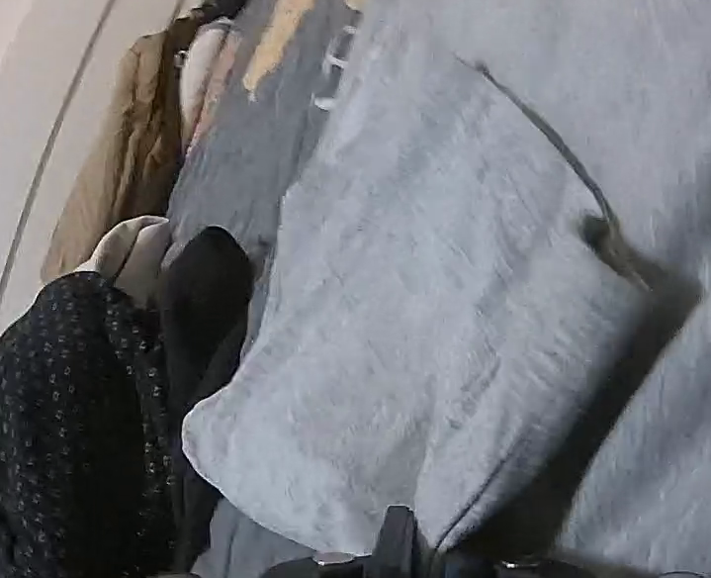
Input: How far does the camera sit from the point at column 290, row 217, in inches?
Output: 15.6
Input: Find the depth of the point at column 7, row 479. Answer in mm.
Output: 448
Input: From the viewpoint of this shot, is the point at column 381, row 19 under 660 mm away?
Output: yes
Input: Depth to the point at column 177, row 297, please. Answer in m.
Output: 0.486
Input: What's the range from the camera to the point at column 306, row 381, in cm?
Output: 26.0
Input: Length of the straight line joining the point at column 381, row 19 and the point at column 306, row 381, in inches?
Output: 9.3
